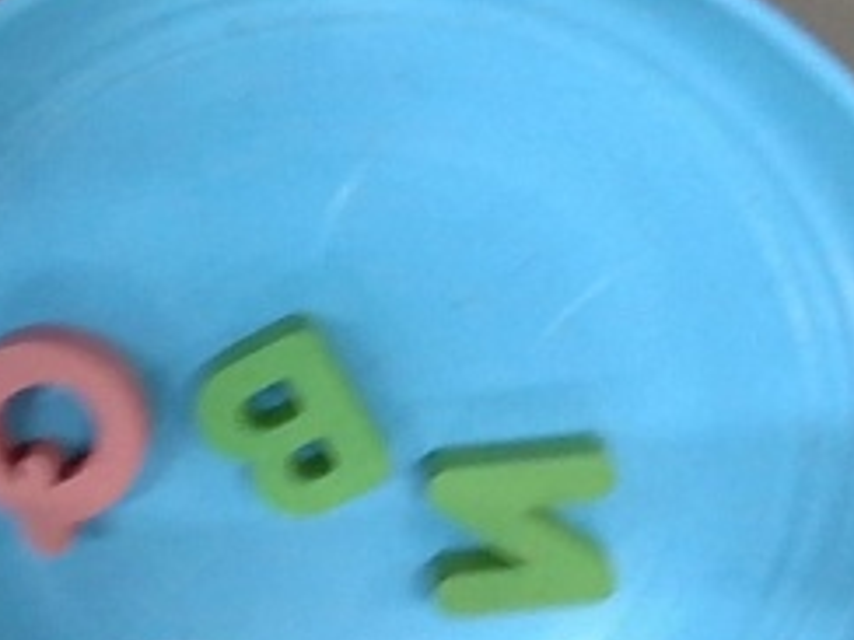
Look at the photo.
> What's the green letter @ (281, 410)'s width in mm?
23
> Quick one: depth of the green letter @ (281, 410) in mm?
223
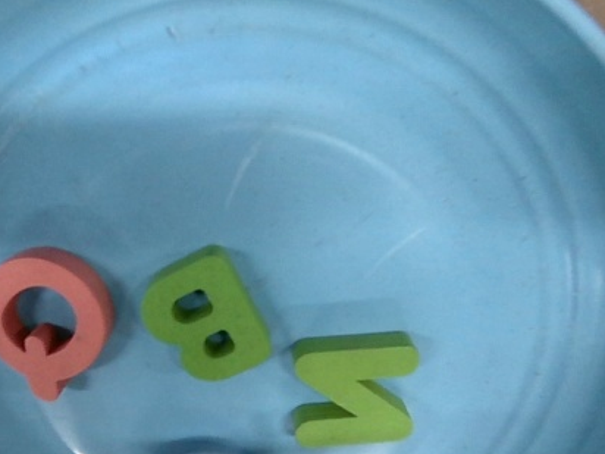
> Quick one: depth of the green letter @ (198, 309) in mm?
141
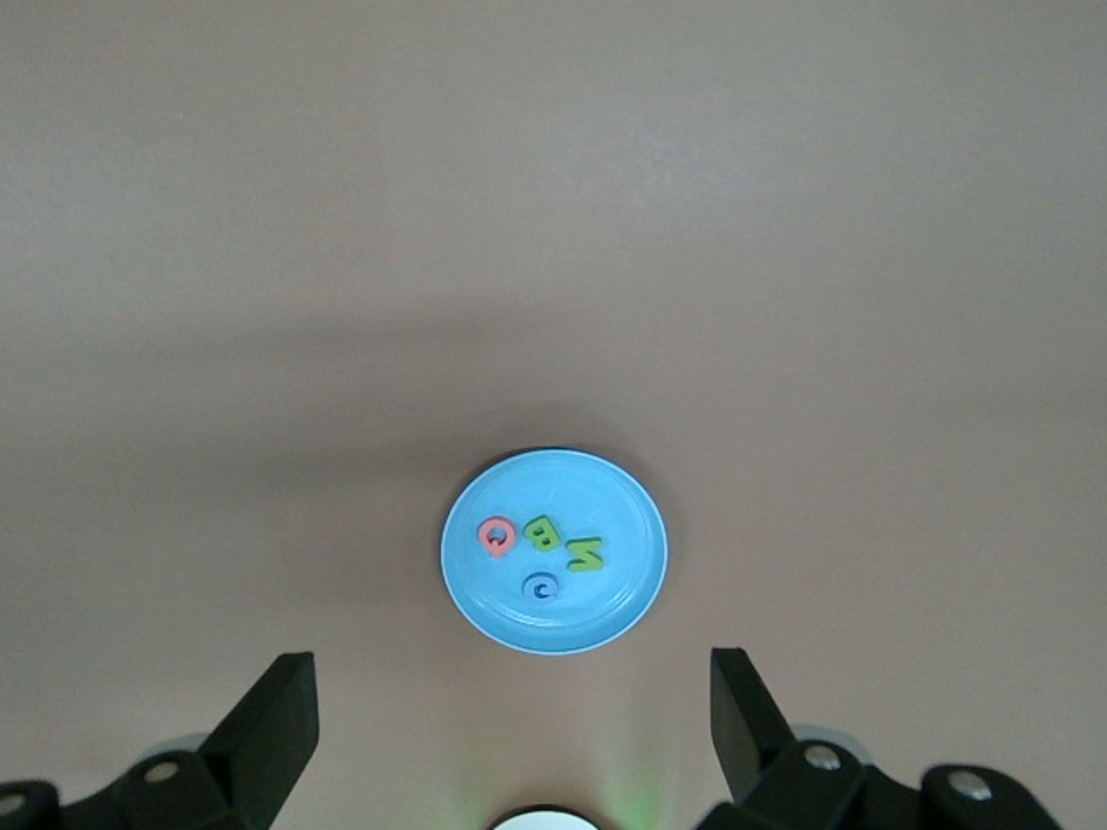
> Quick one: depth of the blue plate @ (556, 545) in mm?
598
